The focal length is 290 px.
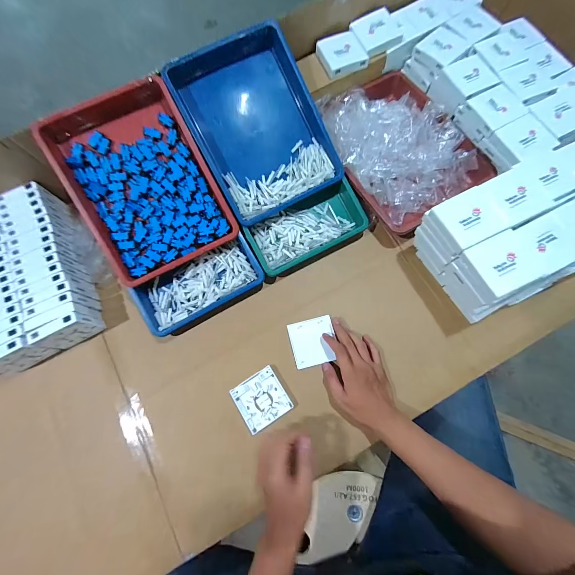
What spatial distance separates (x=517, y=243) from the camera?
17.51 inches

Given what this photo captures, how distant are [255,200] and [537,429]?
61.89 inches

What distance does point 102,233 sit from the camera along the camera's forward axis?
20.56 inches

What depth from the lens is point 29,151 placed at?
0.532 meters

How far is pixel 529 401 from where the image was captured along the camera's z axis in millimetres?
1273

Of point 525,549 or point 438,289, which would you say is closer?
point 525,549

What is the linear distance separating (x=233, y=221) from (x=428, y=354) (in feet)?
1.474

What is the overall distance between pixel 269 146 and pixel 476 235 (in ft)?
1.341

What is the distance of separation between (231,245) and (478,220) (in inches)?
17.18

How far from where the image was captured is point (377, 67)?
0.623m

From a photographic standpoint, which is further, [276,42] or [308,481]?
[276,42]

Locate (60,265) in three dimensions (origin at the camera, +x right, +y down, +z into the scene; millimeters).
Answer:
(-424, -41, 538)

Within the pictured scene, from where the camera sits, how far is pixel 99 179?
0.528 meters

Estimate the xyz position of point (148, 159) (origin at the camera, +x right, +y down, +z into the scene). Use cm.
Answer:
(-25.7, -23.7, 53.2)

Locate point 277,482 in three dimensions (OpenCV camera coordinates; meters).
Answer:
(-0.014, 0.274, 0.404)

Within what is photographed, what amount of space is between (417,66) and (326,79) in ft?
0.685

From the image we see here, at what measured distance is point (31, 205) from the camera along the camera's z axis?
1.830ft

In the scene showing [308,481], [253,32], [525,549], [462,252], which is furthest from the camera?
[253,32]

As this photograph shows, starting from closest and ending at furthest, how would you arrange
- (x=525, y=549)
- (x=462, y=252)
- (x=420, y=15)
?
(x=525, y=549), (x=462, y=252), (x=420, y=15)

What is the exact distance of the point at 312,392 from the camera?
0.597 meters

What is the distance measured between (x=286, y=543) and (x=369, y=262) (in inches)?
18.84

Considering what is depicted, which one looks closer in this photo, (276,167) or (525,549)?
(525,549)

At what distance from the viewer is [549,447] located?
1.247 meters
